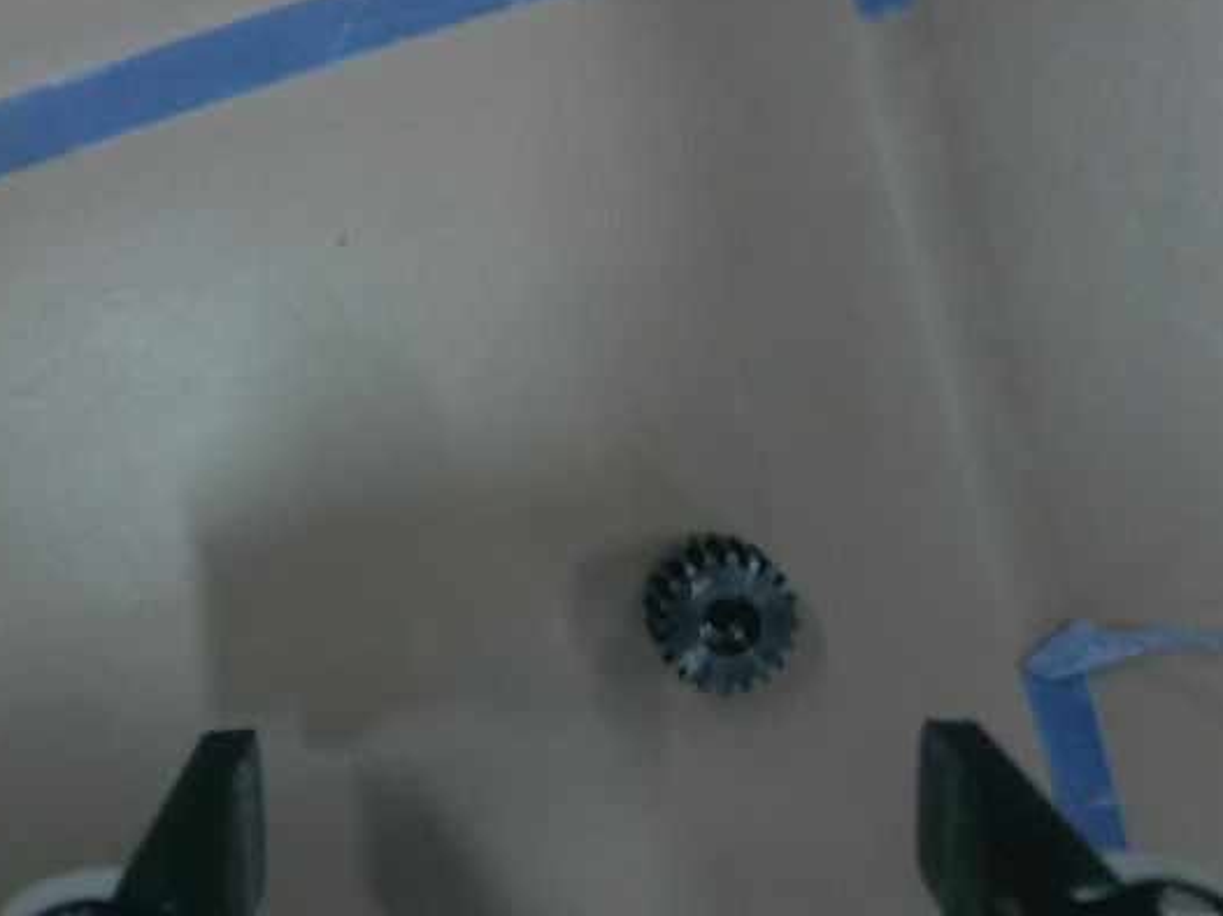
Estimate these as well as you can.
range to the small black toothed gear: 0.16 m.
